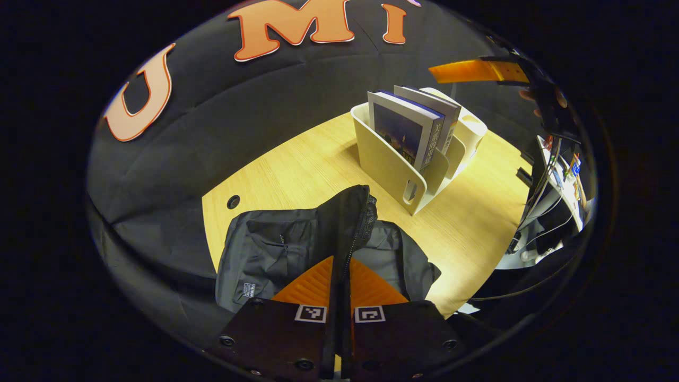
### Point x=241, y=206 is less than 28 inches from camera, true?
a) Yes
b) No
a

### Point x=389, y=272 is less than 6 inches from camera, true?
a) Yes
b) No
b

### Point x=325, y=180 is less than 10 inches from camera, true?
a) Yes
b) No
b

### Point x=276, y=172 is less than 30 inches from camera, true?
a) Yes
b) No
a

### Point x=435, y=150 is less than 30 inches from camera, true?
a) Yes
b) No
a

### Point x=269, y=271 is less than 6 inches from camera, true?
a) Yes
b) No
b

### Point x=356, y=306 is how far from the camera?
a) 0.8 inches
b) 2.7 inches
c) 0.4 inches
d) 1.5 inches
b

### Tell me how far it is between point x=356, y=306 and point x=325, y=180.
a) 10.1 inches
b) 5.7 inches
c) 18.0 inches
c

